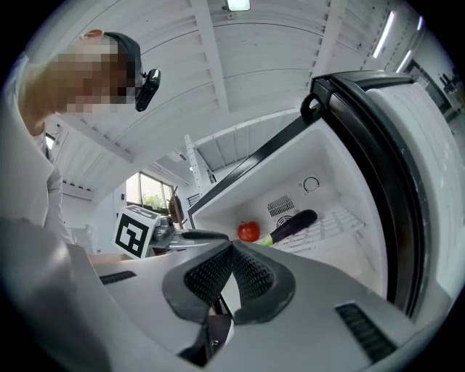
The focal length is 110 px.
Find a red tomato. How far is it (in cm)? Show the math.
Position in the image: (248, 232)
Endpoints: (237, 231), (259, 231)
Size in pixels = 259 − 237 = 22 px
Actual size ≈ 7.7 cm
Depth = focal length × actual size ÷ size in pixels = 110 × 7.7 ÷ 22 = 38.5 cm
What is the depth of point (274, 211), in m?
0.361
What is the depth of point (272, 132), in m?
1.079
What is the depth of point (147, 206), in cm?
381.0
